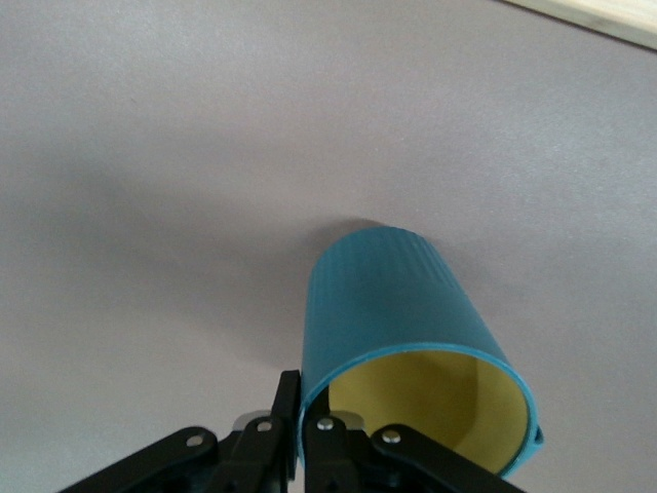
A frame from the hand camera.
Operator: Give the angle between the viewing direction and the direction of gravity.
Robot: about 14 degrees
